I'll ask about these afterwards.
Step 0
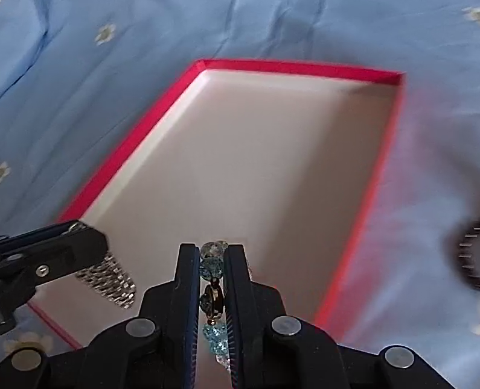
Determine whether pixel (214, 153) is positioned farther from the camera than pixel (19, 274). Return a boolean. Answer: True
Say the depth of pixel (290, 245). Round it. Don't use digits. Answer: Twenty-four centimetres.
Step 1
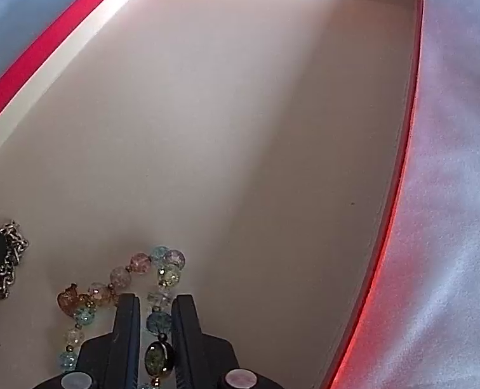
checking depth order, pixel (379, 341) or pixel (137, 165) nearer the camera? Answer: Pixel (379, 341).
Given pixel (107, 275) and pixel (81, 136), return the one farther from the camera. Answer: Pixel (81, 136).
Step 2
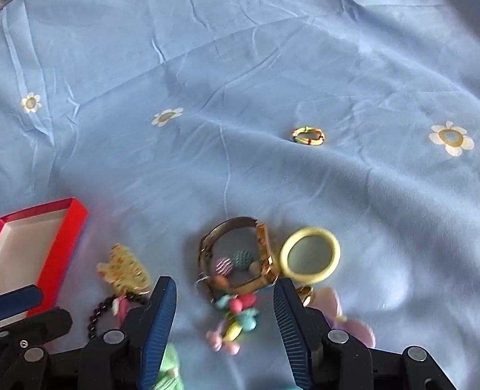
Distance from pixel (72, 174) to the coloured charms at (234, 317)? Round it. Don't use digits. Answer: Thirty-three centimetres.
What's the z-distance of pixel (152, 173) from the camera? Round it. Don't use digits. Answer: Twenty-eight centimetres.
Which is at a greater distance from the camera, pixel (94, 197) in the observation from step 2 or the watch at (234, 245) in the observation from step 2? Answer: Pixel (94, 197) in the observation from step 2.
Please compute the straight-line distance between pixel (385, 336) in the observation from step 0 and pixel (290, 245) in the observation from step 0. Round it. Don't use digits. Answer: Nine centimetres.
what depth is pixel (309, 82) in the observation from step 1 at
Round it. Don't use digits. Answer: Eighteen centimetres.
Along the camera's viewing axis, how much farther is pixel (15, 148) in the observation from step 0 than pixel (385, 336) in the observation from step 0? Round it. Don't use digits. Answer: Twenty-nine centimetres.
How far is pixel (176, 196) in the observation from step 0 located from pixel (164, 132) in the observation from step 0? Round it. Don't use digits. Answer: Eight centimetres.
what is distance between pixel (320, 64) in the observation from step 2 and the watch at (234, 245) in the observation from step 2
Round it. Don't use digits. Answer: Twenty-five centimetres.
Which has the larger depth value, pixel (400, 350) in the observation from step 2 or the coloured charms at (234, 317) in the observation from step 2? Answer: The coloured charms at (234, 317) in the observation from step 2.
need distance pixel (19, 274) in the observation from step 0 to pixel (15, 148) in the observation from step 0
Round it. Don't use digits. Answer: Forty-four centimetres.
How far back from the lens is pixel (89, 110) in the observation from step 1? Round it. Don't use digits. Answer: Twenty centimetres.
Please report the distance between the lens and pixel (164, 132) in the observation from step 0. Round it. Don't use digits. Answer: Thirty-five centimetres.
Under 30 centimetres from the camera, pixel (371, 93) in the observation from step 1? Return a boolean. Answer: True
